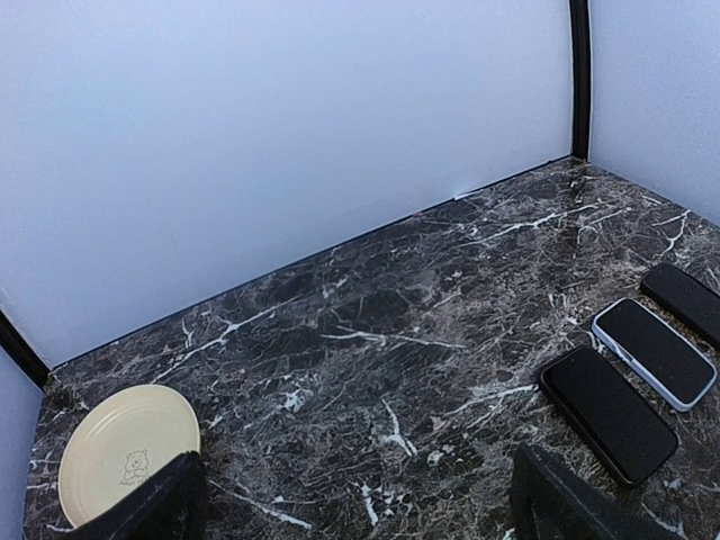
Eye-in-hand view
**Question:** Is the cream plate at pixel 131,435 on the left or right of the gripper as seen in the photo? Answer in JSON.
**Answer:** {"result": "left"}

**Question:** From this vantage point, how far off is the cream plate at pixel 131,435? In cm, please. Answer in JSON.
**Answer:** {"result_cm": 37.3}

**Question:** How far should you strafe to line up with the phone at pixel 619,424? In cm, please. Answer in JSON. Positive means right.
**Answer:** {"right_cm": 23.5}

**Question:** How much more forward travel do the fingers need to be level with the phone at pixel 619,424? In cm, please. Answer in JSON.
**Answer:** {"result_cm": 12.8}

